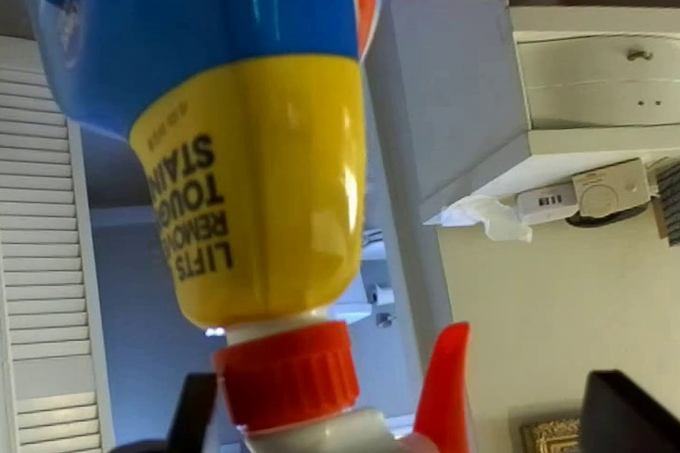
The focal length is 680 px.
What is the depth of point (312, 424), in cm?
17.7
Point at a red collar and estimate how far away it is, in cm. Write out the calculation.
Position in the image: (289, 377)
Endpoints: (278, 334), (301, 423)
Size in the image = √((301 − 278)² + (423 − 334)²) = 92 px
Actual size ≈ 2.4 cm
Distance = focal length × actual size ÷ size in the image = 680 × 2.4 ÷ 92 = 17.7 cm
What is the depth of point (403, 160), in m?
1.42
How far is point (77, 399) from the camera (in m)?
1.47
